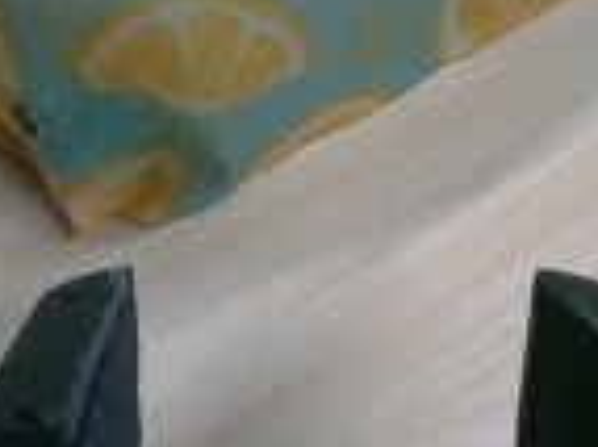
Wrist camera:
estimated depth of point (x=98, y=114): 0.13 m
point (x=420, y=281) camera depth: 0.17 m
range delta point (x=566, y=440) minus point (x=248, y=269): -0.07 m
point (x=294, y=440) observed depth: 0.15 m
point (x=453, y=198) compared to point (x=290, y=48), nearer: point (x=290, y=48)
